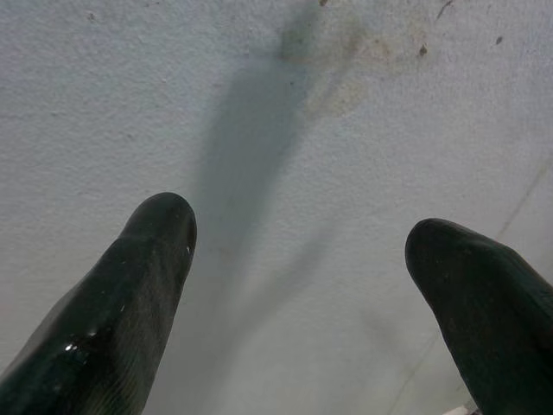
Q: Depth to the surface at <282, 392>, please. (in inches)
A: 15.2 in
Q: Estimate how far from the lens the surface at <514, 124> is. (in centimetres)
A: 25.3 cm
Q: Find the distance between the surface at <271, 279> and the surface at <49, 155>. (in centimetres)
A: 16.5 cm
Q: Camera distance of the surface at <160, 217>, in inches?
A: 3.4 in
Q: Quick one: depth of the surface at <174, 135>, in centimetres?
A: 17.1 cm
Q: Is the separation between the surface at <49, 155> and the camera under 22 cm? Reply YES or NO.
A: YES
